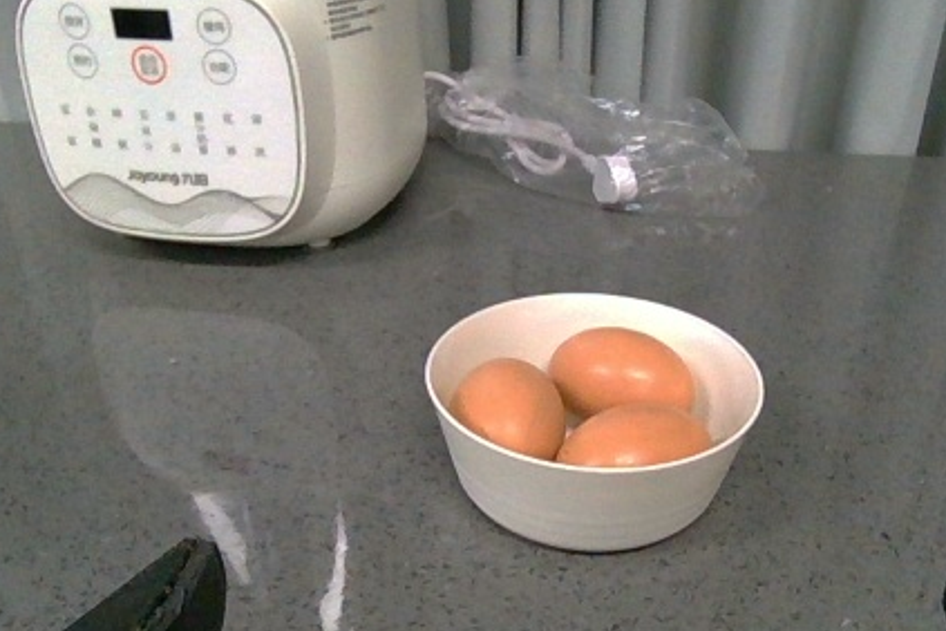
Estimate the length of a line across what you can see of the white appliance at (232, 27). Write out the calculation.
Actual span ≈ 20.9 cm
Edges: (17, 36), (417, 21)
Span in pixels = √((417 - 17)² + (36 - 21)²) = 400 px
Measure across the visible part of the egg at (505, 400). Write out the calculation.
Actual span ≈ 4.0 cm
Edges: (462, 383), (564, 424)
Span in pixels = √((564 - 462)² + (424 - 383)²) = 110 px
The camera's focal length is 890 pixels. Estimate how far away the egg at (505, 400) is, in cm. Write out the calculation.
Distance = focal length · actual span / span in pixels = 890 · 4.0 / 110 = 32.4 cm
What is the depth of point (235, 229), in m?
0.475
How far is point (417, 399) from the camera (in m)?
0.387
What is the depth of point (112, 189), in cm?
47.5
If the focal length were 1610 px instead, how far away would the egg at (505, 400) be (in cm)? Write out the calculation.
Distance = focal length · actual span / span in pixels = 1610 · 4.0 / 110 = 58.5 cm
